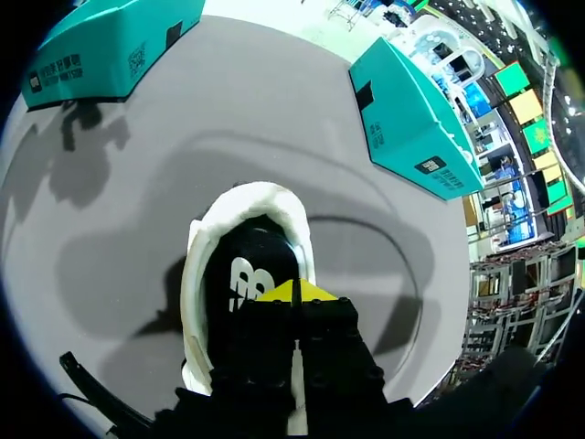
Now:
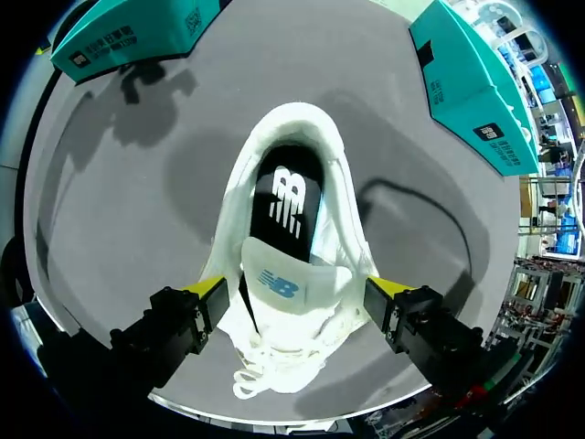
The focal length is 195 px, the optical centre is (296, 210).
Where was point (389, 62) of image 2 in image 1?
[328, 107]
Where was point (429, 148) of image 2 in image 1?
[370, 192]
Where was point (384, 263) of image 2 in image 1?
hidden
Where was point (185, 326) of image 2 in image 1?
on the gripper
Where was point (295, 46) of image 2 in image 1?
[234, 93]
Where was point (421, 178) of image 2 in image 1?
[366, 224]
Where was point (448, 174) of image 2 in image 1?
[391, 213]
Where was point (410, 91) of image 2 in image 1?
[349, 135]
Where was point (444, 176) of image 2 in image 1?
[388, 215]
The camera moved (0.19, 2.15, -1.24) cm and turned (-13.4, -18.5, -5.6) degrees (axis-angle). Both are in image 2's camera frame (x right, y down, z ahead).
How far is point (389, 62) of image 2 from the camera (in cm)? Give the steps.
Match in image 1: (328, 107)
Lens distortion: too large to triangulate
Depth ≈ 23.2 cm
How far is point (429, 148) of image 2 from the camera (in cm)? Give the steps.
Match in image 1: (370, 192)
Lens distortion: too large to triangulate
Depth ≈ 24.0 cm
